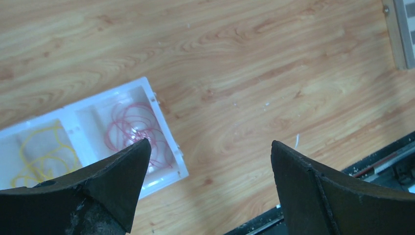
how much distance between gripper fingers and the tray seen at (x=165, y=128)
Tell me briefly.
Measured from the fingertips, the tray seen at (x=165, y=128) is 18.4 centimeters away.
